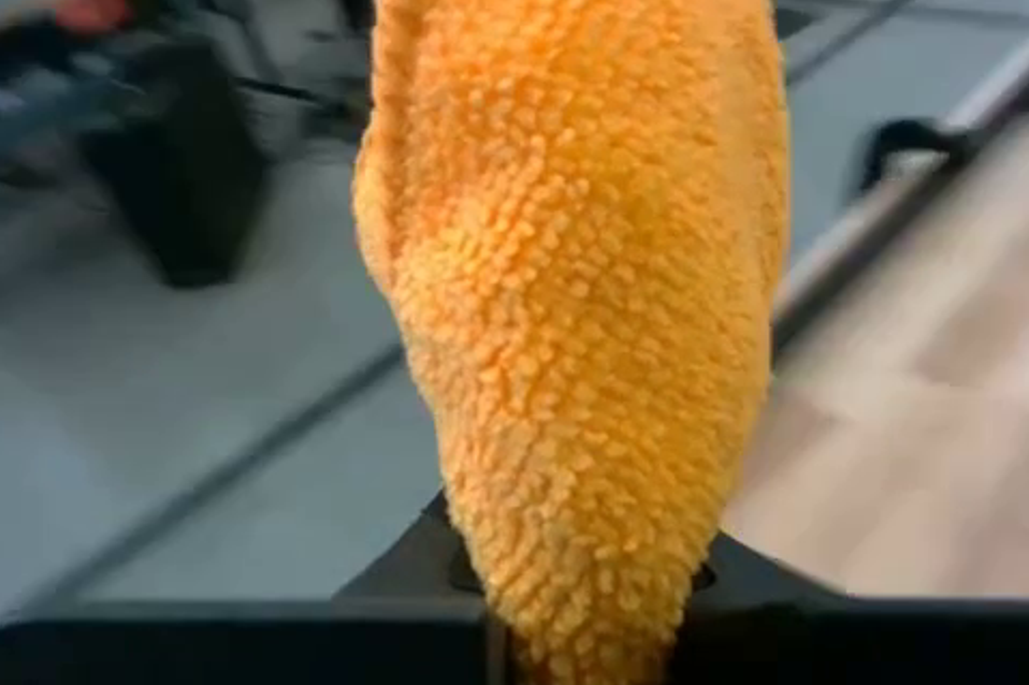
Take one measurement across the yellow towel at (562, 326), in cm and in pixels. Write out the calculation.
Real size ≈ 4.0 cm
Edge pixels: (400, 326), (767, 326)
Apparent size = 767 - 400 = 367 px
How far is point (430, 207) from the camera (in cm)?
7.3
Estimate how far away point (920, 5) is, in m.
2.607
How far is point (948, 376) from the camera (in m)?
0.392
